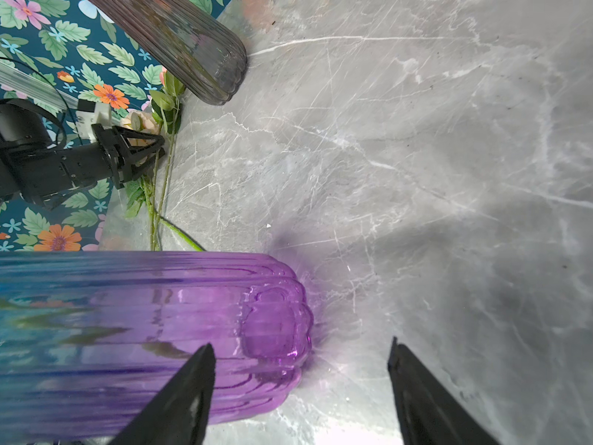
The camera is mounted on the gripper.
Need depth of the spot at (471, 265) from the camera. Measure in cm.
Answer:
Around 13.7 centimeters
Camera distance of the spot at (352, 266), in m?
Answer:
Around 0.182 meters
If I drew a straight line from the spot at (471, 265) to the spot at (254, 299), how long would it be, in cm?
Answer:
Around 12.4 centimeters
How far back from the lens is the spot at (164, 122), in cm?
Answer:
Around 47.2 centimeters
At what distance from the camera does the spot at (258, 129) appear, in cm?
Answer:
Around 30.7 centimeters
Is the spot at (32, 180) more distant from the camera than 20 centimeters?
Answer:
Yes
